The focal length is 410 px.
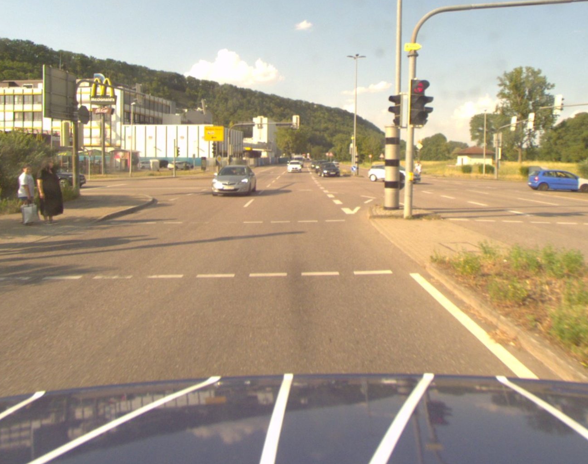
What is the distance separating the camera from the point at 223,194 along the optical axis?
1855 cm

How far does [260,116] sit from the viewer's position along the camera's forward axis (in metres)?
42.2

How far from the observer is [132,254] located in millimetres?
7917

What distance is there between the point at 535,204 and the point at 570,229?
732 cm

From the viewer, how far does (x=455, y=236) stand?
9001 mm

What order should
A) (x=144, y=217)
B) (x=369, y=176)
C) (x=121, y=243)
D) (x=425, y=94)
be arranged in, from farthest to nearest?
(x=369, y=176), (x=144, y=217), (x=425, y=94), (x=121, y=243)

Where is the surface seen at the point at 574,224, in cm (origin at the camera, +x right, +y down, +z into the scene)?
(779, -27, 1174)

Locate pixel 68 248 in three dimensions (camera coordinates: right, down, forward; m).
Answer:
(-4.62, 0.30, 8.57)

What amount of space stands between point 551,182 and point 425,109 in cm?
2226

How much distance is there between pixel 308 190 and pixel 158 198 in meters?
8.43

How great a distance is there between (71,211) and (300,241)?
27.4ft

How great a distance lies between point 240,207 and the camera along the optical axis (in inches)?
602

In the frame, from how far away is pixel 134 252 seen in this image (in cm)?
802

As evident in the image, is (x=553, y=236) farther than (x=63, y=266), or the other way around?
(x=553, y=236)

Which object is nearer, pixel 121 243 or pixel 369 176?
pixel 121 243

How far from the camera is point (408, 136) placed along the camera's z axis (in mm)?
10090

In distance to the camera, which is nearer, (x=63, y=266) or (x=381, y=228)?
(x=63, y=266)

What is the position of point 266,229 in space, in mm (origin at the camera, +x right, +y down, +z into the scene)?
(-679, -88, 10354)

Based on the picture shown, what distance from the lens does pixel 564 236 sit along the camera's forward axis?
9506 millimetres

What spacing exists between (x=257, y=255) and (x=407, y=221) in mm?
4563

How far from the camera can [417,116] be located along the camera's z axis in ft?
31.9

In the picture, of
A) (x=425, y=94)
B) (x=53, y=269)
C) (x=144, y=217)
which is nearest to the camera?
(x=53, y=269)

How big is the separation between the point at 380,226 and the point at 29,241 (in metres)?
7.94
